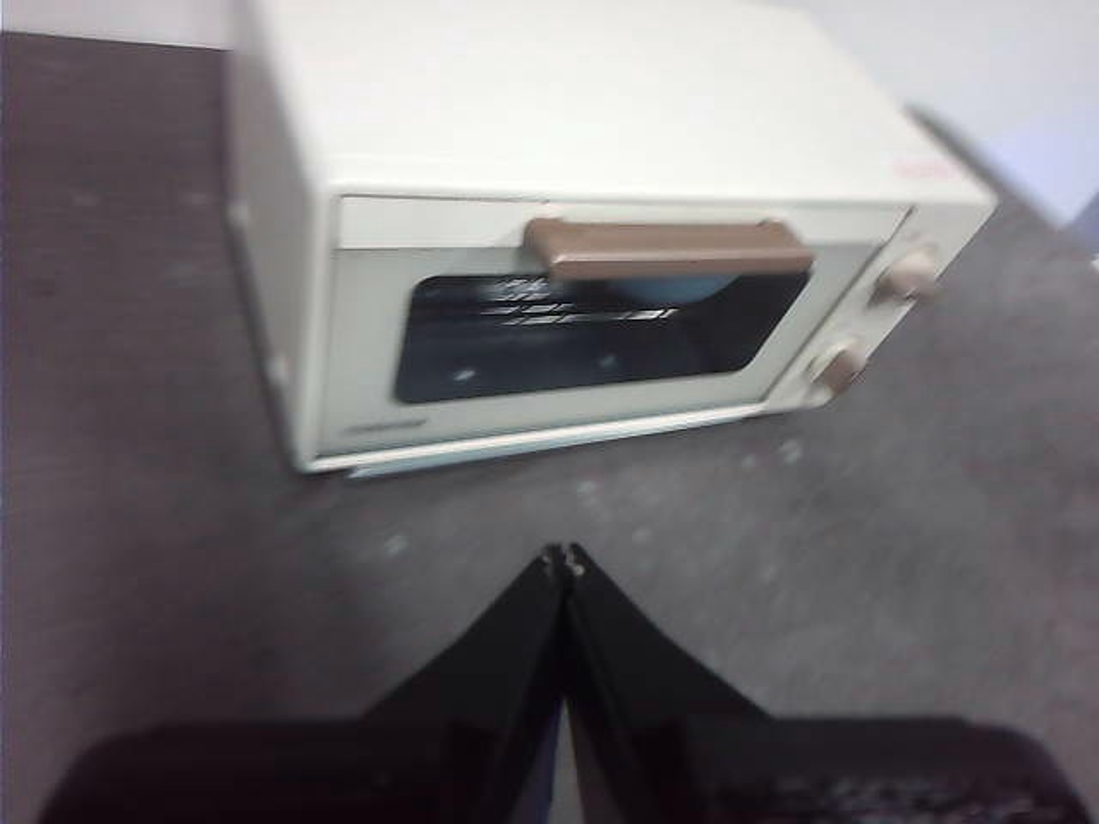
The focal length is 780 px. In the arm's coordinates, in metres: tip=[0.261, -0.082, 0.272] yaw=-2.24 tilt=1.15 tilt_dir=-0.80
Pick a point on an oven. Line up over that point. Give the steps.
Oven: pixel (601, 225)
Where the gripper would land: below the image
Error right in the image ≈ 0.035 m
Error up in the image ≈ 0.219 m
Image right, in the arm's axes = (cos(yaw), sin(yaw)) = (cos(-2.24), sin(-2.24)) = (-0.620, -0.784)
Image up, in the arm's axes = (-sin(yaw), cos(yaw)) = (0.784, -0.620)
Move = error right × image right + error up × image up = 0.035 × (-0.620, -0.784) + 0.219 × (0.784, -0.620) = (0.150, -0.163) m
Goal = tip + move = (0.261, -0.082) + (0.150, -0.163) = (0.411, -0.245) m
Length of the move = √(0.150² + (-0.163)²) = 0.222 m
Lined up to begin with (within 0.02 m)? 0.222 ≥ 0.02, so no
